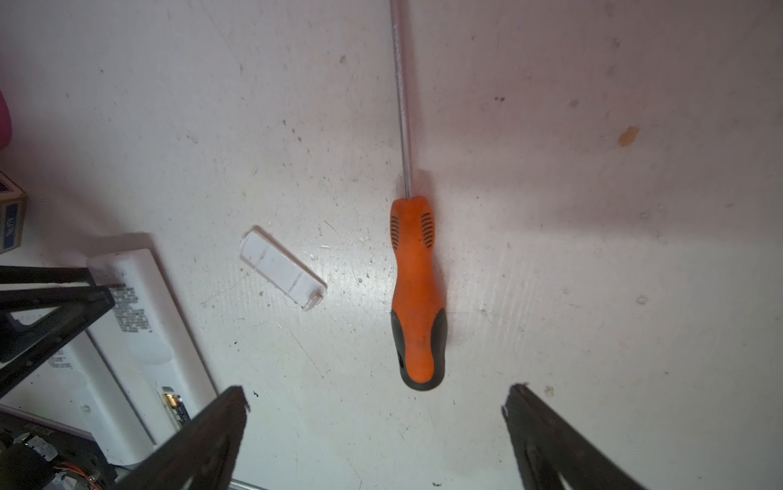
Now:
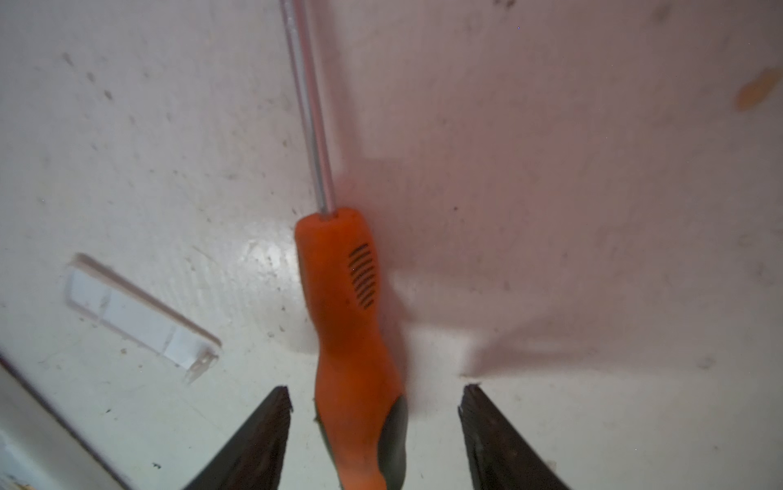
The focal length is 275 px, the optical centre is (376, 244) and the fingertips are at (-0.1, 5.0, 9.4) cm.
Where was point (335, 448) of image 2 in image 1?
[405, 330]
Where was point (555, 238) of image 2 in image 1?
[534, 215]
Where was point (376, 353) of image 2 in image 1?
[432, 277]
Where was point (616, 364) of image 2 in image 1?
[583, 301]
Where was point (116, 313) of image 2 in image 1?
[266, 264]
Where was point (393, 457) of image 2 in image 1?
[438, 350]
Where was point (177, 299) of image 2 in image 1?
[306, 254]
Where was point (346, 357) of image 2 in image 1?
[415, 275]
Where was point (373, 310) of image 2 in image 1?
[431, 250]
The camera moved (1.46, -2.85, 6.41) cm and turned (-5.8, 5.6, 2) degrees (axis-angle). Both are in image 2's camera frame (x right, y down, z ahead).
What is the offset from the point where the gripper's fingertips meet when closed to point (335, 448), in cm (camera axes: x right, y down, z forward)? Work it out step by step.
Same point in image 1: (405, 330)
Lens distortion: small
Without the rotation = (405, 330) rotated by (5.8, -5.6, -2) degrees = (380, 299)
Shift in y = 299 − 448 = -149 px
Pixels from centre = 299 − 244 = 55 px
Depth = (focal length × move down − pixels from centre × move ahead) ÷ shift = (275 × (-2.85) − 55 × 6.41) ÷ (-149) = (-783.75 − 352.55) ÷ (-149) = -1136.3 ÷ (-149) = 7.6 cm
Right of the camera ≈ -1.1 cm
Down from the camera ≈ 5.3 cm
Offset = (right, down, depth) − fingertips = (-1.1, 5.3, 7.6) − (-0.1, 5.0, 9.4) = (-1.0, 0.3, -1.8) cm
Would closing now pinch that exact spot? yes
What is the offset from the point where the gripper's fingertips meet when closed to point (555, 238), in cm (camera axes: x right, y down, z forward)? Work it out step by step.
Same point in image 1: (534, 215)
Lens distortion: small
Without the rotation = (534, 215) rotated by (5.8, -5.6, -2) degrees = (501, 184)
Shift in x = 501 − 555 = -54 px
Pixels from centre = 501 − 376 = 125 px
Depth = (focal length × move right − pixels from centre × move ahead) ÷ shift = (275 × 1.46 − 125 × 6.41) ÷ (-54) = (401.5 − 801.25) ÷ (-54) = -399.75 ÷ (-54) = 7.4 cm
Right of the camera = (x − centre x) × depth ÷ focal length = (555 − 376) × 7.4 ÷ 275 = 4.8 cm
Down from the camera = (y − centre y) × depth ÷ focal length = (238 − 244) × 7.4 ÷ 275 = -0.2 cm
Offset = (right, down, depth) − fingertips = (4.8, -0.2, 7.4) − (-0.1, 5.0, 9.4) = (4.9, -5.2, -2.0) cm
Would closing now pinch that exact spot? no
